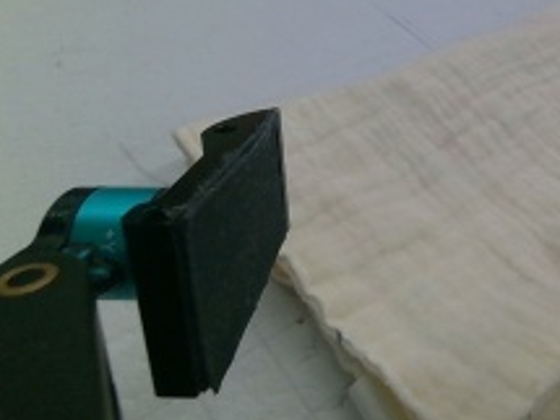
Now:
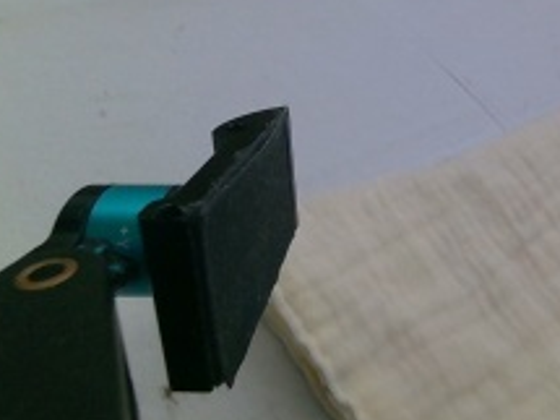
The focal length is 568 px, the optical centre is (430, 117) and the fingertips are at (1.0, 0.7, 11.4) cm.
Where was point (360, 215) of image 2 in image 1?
[296, 115]
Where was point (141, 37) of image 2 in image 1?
[95, 4]
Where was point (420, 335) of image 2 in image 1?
[354, 207]
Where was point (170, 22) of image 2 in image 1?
out of view
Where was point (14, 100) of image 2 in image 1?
out of view
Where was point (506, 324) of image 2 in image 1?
[437, 199]
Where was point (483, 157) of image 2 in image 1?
[411, 68]
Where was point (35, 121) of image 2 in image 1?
out of view
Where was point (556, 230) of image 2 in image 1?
[483, 125]
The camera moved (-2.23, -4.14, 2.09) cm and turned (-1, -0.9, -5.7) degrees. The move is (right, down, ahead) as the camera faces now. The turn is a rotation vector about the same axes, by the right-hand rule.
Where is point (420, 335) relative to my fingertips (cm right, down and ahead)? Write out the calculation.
Same point in image 1: (354, 207)
Lens distortion: small
With the camera's turn undone = (354, 207) rotated by (1, 0.9, 5.7) degrees = (355, 189)
Disparity in y = 189 - 335 = -146 px
Pixels from centre = 189 - 117 = 72 px
Depth = (focal length · move down - pixels from centre · move ahead) / disparity = (568 · (-4.14) - 72 · 2.09) / (-146) = (-2351.52 - 150.48) / (-146) = -2502 / (-146) = 17.1 cm
Right of the camera = (x - centre x) · depth / focal length = (420 - 430) · 17.1 / 568 = -0.3 cm
Down from the camera = (y - centre y) · depth / focal length = (335 - 117) · 17.1 / 568 = 6.6 cm
From the fingertips = (right, down, depth) - fingertips = (-0.3, 6.6, 17.1) - (1.0, 0.7, 11.4) = (-1.3, 5.9, 5.7) cm
Between the fingers? no
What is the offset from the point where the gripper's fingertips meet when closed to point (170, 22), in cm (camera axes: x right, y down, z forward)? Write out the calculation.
Same point in image 1: out of view, so can't triangulate
Depth ≈ 26.0 cm
Right of the camera = (x - centre x) · depth / focal length = (170 - 430) · 26.0 / 568 = -11.9 cm
Down from the camera = (y - centre y) · depth / focal length = (22 - 117) · 26.0 / 568 = -4.3 cm
From the fingertips = (right, down, depth) - fingertips = (-11.9, -4.3, 26.0) - (1.0, 0.7, 11.4) = (-12.9, -5.0, 14.6) cm
Between the fingers? no
